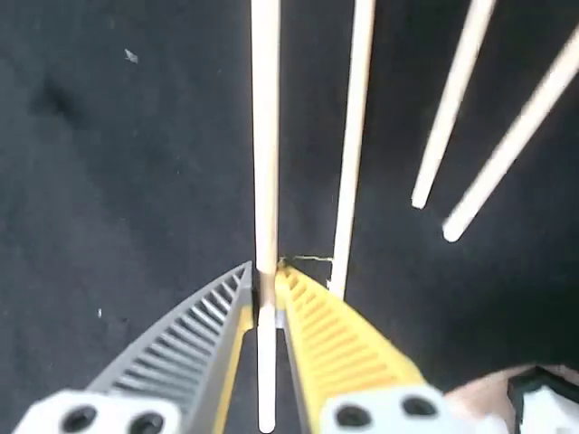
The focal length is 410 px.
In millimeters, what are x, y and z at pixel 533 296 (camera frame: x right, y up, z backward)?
(97, -32, -158)

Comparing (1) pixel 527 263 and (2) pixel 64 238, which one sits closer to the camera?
(1) pixel 527 263

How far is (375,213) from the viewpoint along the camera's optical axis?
160 mm

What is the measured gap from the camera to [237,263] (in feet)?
0.58

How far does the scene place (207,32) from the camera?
0.15 meters

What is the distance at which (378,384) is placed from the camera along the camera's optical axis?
0.267ft

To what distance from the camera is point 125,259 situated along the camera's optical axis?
0.19m

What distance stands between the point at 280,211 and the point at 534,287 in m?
0.10

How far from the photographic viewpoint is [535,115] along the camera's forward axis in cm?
14.1

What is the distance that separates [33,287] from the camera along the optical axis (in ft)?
0.66

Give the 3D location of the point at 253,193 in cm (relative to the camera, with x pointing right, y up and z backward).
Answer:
(-1.1, 0.8, -16.7)

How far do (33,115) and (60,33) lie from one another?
36 mm

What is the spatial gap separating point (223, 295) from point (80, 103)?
0.11 meters

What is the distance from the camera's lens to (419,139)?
15.0 cm

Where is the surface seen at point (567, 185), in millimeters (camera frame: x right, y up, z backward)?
(102, 9, -145)

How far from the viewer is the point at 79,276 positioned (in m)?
0.19

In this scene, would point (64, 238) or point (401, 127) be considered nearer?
point (401, 127)

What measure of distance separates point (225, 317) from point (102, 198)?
4.15 inches

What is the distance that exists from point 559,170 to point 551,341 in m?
0.07

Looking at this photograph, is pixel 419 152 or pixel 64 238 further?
pixel 64 238

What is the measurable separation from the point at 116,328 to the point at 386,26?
0.575ft
